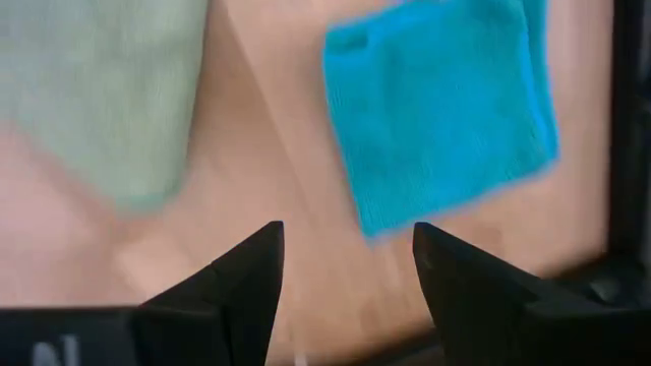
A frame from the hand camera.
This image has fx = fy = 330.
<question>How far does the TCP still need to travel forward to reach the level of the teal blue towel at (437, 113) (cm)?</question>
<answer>11.7 centimeters</answer>
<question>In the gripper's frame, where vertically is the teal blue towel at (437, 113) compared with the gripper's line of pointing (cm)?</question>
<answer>up 2.2 centimeters</answer>
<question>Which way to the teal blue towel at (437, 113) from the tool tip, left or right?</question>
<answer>right</answer>
